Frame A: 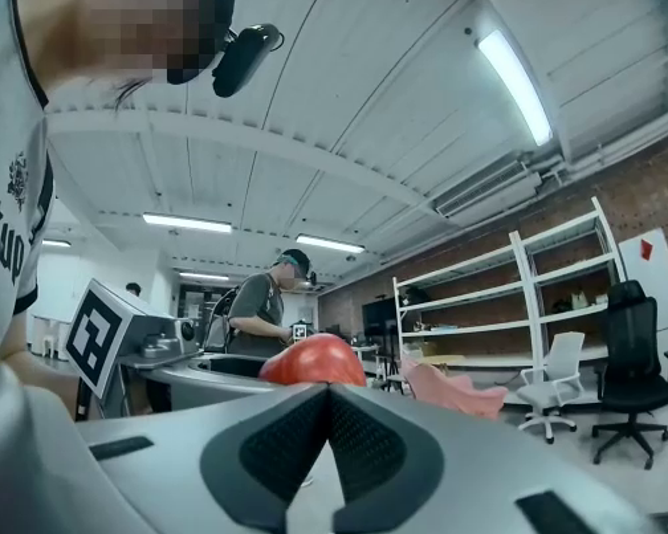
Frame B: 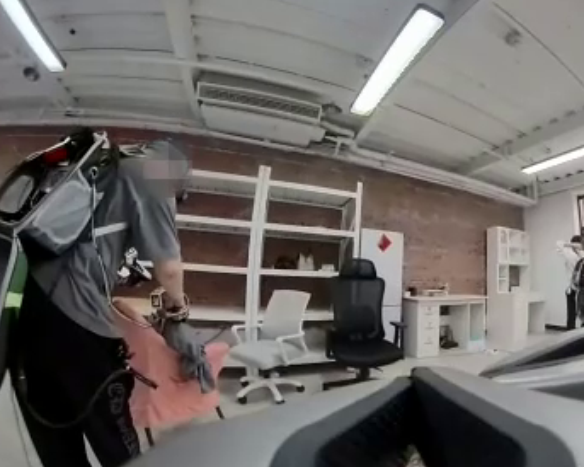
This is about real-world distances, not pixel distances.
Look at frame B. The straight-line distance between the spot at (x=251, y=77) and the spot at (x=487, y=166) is 3.0 m.
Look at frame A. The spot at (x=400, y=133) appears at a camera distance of 1.6 m.
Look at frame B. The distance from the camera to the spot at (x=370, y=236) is 2.5 m.
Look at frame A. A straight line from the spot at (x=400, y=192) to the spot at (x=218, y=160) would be 2.0 m long.
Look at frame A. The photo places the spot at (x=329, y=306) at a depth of 4.8 m.
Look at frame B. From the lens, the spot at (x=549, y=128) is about 1.7 m away.
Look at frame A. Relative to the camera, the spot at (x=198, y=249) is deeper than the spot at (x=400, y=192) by 1.2 m.
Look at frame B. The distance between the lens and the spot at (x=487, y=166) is 2.7 m.
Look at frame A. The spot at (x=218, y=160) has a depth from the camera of 1.7 m.
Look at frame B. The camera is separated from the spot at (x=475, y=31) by 1.2 m.
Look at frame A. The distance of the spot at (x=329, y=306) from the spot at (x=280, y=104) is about 4.2 m.
